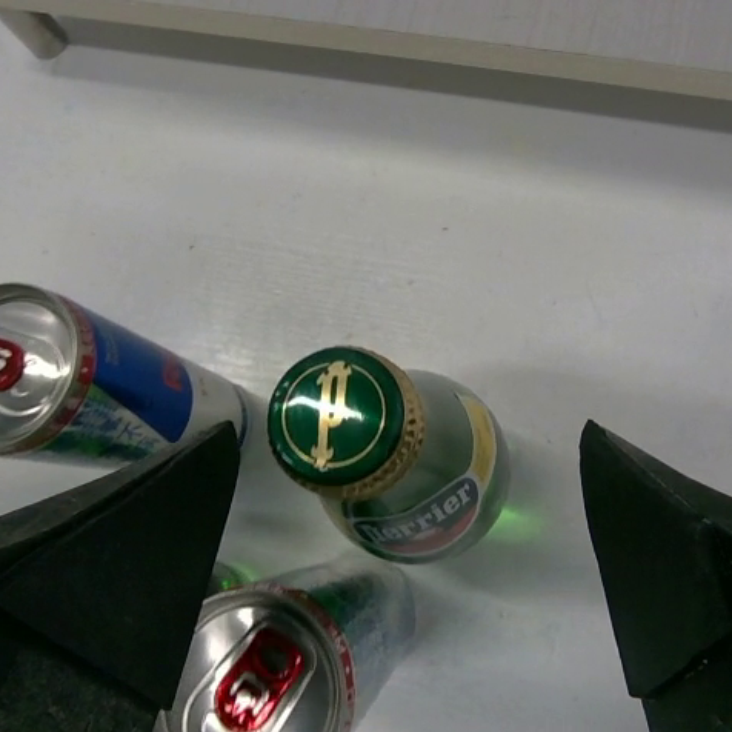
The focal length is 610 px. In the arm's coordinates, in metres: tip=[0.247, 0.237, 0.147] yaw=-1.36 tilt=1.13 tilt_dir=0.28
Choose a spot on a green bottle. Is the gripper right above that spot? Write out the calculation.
Green bottle: at (400, 449)
Going straight down, the gripper lands at: (405, 441)
Gap right in the picture ≈ 0.008 m
Gap up in the picture ≈ -0.007 m
Picture right, in the arm's axes = (cos(yaw), sin(yaw)) = (cos(-1.36), sin(-1.36)) = (0.209, -0.978)
Picture up, in the arm's axes = (-sin(yaw), cos(yaw)) = (0.978, 0.209)
Move = gap right × picture right + gap up × picture up = 0.008 × (0.209, -0.978) + (-0.007) × (0.978, 0.209) = (-0.005, -0.009) m
Goal = tip + move = (0.247, 0.237) + (-0.005, -0.009) = (0.242, 0.228) m
Distance to move = √((-0.005)² + (-0.009)²) = 0.010 m
Lined up (within 0.02 m)? 0.010 < 0.02, so yes
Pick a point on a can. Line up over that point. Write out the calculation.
Can: at (31, 375)
Going straight down, the gripper lands at: (405, 441)
Gap right in the picture ≈ -0.112 m
Gap up in the picture ≈ 0.021 m
Picture right, in the arm's axes = (cos(yaw), sin(yaw)) = (cos(-1.36), sin(-1.36)) = (0.209, -0.978)
Picture up, in the arm's axes = (-sin(yaw), cos(yaw)) = (0.978, 0.209)
Move = gap right × picture right + gap up × picture up = -0.112 × (0.209, -0.978) + 0.021 × (0.978, 0.209) = (-0.003, 0.114) m
Goal = tip + move = (0.247, 0.237) + (-0.003, 0.114) = (0.244, 0.351) m
Distance to move = √((-0.003)² + 0.114²) = 0.114 m
Lined up to begin with (within 0.02 m)? 0.114 ≥ 0.02, so no
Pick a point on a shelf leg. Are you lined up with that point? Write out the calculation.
Shelf leg: at (37, 29)
Going straight down, the gripper lands at: (405, 441)
Gap right in the picture ≈ -0.246 m
Gap up in the picture ≈ 0.260 m
Picture right, in the arm's axes = (cos(yaw), sin(yaw)) = (cos(-1.36), sin(-1.36)) = (0.209, -0.978)
Picture up, in the arm's axes = (-sin(yaw), cos(yaw)) = (0.978, 0.209)
Move = gap right × picture right + gap up × picture up = -0.246 × (0.209, -0.978) + 0.260 × (0.978, 0.209) = (0.203, 0.295) m
Goal = tip + move = (0.247, 0.237) + (0.203, 0.295) = (0.450, 0.532) m
Distance to move = √(0.203² + 0.295²) = 0.358 m
Lined up (within 0.02 m)? 0.358 ≥ 0.02, so no
